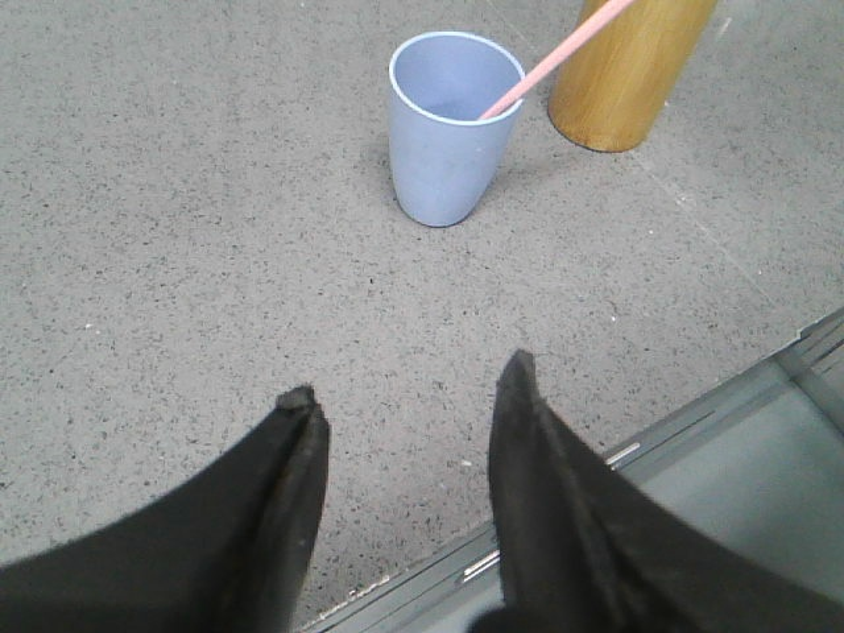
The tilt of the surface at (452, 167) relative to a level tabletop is 82°.
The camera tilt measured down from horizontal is 58°.
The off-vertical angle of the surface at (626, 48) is 3°.
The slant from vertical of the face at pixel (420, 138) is 7°.
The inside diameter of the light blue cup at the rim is 73 mm.
